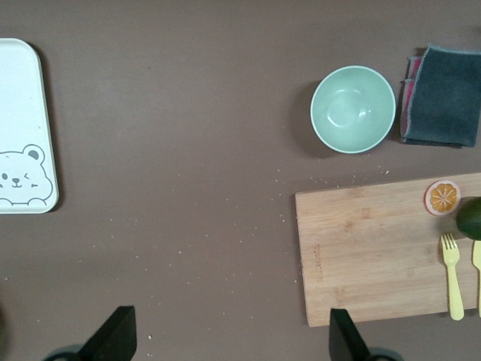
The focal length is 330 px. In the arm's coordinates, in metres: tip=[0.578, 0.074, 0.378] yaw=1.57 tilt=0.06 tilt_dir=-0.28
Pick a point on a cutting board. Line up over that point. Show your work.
Cutting board: pixel (371, 254)
Spot straight below the gripper: (252, 193)
Error right in the image ≈ 0.196 m
Error up in the image ≈ -0.103 m
Image right, in the arm's axes = (cos(yaw), sin(yaw)) = (cos(1.57), sin(1.57)) = (0.001, 1.000)
Image up, in the arm's axes = (-sin(yaw), cos(yaw)) = (-1.000, 0.001)
Move = error right × image right + error up × image up = 0.196 × (0.001, 1.000) + (-0.103) × (-1.000, 0.001) = (0.103, 0.196) m
New position = tip + move = (0.578, 0.074) + (0.103, 0.196) = (0.681, 0.270) m
Length of the move = √(0.103² + 0.196²) = 0.221 m
Lined up before moving (within 0.02 m)? 0.221 ≥ 0.02, so no
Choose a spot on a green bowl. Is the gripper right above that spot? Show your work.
Green bowl: pixel (352, 106)
Spot straight below the gripper: (252, 193)
Error right in the image ≈ 0.154 m
Error up in the image ≈ 0.135 m
Image right, in the arm's axes = (cos(yaw), sin(yaw)) = (cos(1.57), sin(1.57)) = (0.001, 1.000)
Image up, in the arm's axes = (-sin(yaw), cos(yaw)) = (-1.000, 0.001)
Move = error right × image right + error up × image up = 0.154 × (0.001, 1.000) + 0.135 × (-1.000, 0.001) = (-0.135, 0.154) m
New position = tip + move = (0.578, 0.074) + (-0.135, 0.154) = (0.443, 0.228) m
Length of the move = √((-0.135)² + 0.154²) = 0.205 m
Lined up (within 0.02 m)? 0.205 ≥ 0.02, so no
